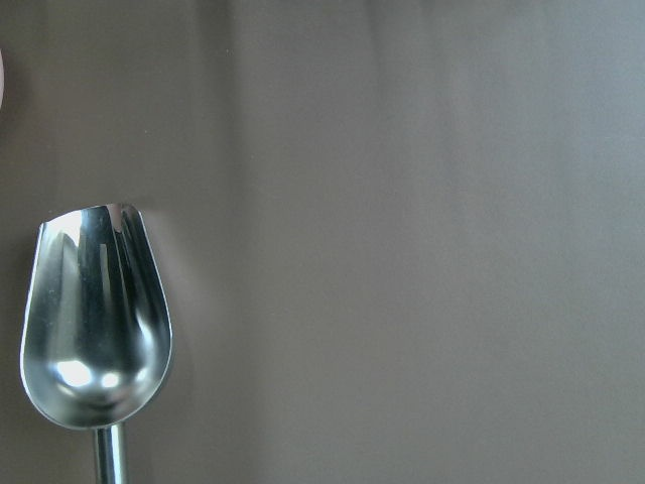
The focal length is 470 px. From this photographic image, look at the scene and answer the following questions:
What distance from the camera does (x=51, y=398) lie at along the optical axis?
29.0 cm

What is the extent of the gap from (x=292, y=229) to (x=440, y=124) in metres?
0.133

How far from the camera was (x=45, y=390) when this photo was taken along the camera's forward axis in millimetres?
291

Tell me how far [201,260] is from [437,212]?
175 mm

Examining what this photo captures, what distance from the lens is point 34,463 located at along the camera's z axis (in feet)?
1.078

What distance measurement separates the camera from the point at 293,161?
1.113ft

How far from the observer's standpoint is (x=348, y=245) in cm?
33.8

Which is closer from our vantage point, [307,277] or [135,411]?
[135,411]

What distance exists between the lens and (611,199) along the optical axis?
1.115 ft

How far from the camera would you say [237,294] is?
0.335 meters

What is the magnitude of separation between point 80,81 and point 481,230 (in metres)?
0.312

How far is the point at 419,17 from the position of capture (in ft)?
1.128

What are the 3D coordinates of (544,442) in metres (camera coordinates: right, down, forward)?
(0.159, 0.145, 0.334)

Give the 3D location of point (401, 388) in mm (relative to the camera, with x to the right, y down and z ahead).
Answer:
(56, 106, 334)

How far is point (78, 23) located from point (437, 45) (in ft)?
0.870

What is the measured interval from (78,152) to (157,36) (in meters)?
0.103

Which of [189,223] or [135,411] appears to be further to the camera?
[189,223]

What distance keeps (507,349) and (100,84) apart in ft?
1.158

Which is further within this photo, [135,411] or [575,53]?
[575,53]

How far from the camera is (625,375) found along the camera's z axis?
33.5 centimetres

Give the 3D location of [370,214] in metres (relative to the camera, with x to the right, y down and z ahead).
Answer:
(0.034, -0.019, 0.338)
